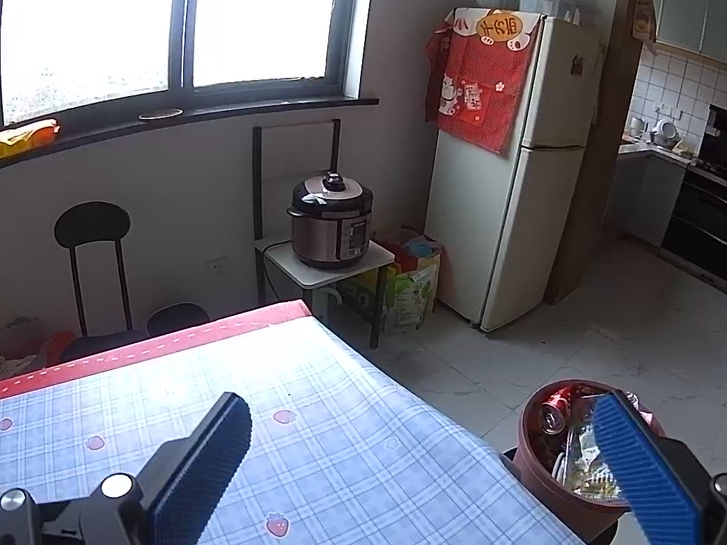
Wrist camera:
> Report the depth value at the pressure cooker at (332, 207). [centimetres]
128.1 cm
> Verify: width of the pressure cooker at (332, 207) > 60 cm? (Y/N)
N
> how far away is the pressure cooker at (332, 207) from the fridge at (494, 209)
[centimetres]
68.5 cm
